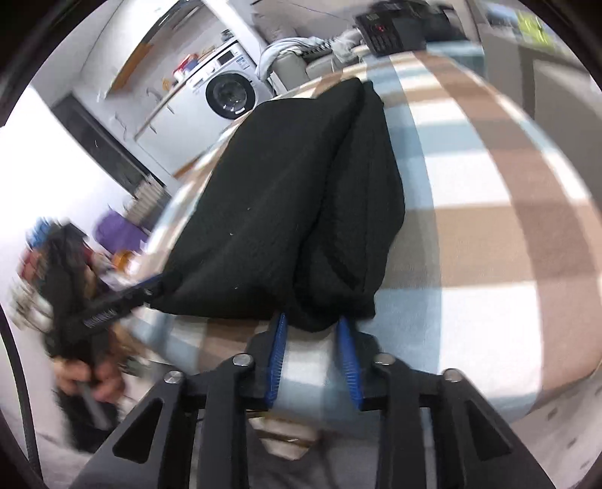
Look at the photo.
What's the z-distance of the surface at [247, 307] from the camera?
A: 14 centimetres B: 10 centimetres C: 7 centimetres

A

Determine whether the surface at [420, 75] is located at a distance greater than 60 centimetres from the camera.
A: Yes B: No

B

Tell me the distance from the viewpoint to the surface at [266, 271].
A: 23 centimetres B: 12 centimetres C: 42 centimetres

B

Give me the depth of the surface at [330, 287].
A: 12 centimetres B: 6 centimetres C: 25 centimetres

A

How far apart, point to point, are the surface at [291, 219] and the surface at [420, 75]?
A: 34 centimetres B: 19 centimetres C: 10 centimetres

A

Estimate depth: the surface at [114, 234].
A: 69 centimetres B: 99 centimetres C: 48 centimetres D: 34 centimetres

B

